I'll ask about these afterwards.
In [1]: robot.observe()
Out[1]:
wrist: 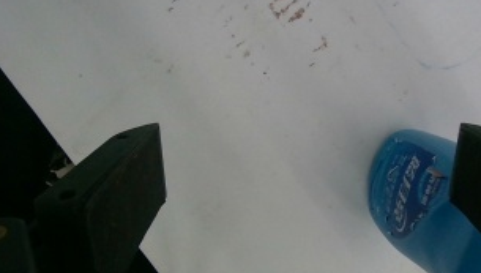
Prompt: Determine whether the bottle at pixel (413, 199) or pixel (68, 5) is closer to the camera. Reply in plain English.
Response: The bottle at pixel (413, 199) is nearer.

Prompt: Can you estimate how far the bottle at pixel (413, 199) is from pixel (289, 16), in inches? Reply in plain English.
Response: Somewhere around 7.0 in.

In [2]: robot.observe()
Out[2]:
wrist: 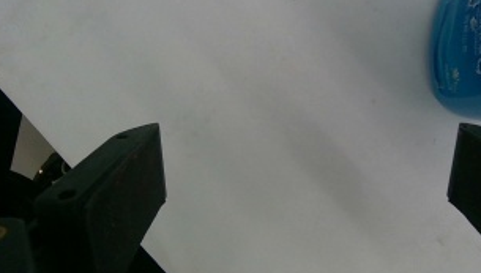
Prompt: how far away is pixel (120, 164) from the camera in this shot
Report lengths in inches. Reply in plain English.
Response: 3.1 in, roughly.

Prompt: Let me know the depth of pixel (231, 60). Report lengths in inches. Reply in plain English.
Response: 8.1 in from the camera.

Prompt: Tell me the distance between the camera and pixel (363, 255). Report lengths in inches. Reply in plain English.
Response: Depth: 8.0 in.

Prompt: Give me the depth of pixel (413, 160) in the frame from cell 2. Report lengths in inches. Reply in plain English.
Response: Its depth is about 7.7 in.

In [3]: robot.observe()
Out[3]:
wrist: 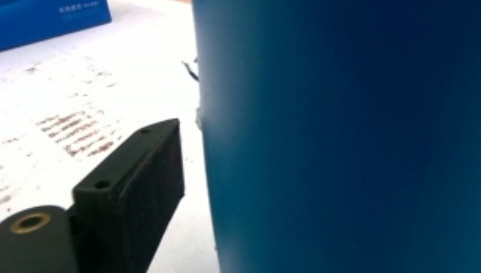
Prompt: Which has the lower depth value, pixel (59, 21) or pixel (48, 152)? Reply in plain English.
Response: It looks like pixel (48, 152) is nearer.

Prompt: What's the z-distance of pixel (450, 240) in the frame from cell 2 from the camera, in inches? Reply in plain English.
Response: It's 7.7 in away.

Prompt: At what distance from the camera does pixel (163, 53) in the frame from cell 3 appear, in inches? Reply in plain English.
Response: Pixel (163, 53) in the frame from cell 3 sits about 14.1 in away.

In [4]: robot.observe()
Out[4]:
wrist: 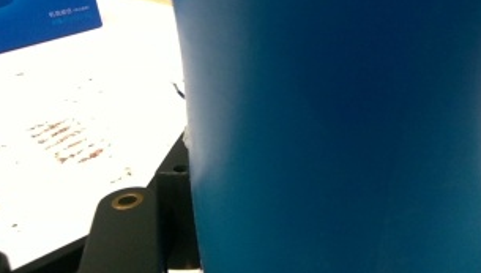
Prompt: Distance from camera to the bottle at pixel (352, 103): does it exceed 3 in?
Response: No

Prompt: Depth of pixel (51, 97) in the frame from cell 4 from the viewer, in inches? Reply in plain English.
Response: That's 11.8 in.

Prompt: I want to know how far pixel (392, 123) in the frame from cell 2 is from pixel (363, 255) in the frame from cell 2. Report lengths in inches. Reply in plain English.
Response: Roughly 3.2 in.

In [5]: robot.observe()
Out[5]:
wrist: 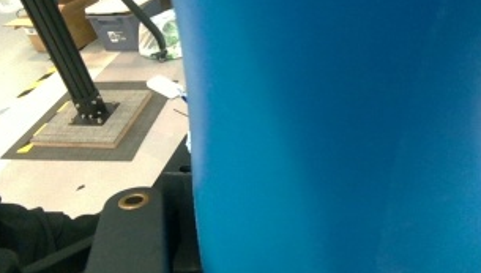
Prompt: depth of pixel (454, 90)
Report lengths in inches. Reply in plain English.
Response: Close to 1.6 in.

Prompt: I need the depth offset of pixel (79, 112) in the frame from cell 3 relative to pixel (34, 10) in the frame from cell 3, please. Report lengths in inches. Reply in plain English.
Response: Depth difference is -5.2 in.

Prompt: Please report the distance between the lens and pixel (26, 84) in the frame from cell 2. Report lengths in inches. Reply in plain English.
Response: The camera is 8.8 in from pixel (26, 84) in the frame from cell 2.

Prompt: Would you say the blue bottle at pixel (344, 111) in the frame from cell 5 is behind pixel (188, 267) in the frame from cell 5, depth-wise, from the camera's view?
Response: No

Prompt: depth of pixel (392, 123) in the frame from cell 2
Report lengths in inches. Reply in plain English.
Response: About 7.7 in from the camera.

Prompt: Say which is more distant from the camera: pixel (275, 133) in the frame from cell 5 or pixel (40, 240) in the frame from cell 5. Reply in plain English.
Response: The more distant is pixel (40, 240) in the frame from cell 5.

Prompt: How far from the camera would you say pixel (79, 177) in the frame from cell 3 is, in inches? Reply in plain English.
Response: It's 8.0 in away.

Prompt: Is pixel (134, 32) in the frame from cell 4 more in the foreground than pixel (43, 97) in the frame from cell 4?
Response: No

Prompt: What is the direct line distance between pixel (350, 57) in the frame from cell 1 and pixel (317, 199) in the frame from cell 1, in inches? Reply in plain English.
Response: approx 5.1 in

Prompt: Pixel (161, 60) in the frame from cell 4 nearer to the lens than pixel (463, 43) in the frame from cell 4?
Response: No

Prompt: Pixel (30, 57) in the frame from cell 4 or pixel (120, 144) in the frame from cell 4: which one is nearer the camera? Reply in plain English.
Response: Pixel (120, 144) in the frame from cell 4 is the nearer one.

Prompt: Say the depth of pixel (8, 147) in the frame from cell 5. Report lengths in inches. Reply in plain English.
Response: 68.6 in, roughly.

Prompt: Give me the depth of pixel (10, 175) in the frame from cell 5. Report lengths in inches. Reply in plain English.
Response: The camera is 61.8 in from pixel (10, 175) in the frame from cell 5.

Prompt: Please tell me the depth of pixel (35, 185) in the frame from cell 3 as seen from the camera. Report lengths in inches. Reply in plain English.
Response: It's roughly 7.9 in from the lens.

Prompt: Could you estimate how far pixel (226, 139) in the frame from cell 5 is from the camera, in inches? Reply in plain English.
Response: Somewhere near 2.1 in.

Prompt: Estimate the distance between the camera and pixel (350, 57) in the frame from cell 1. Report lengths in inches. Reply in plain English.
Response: It's about 11.3 in away.

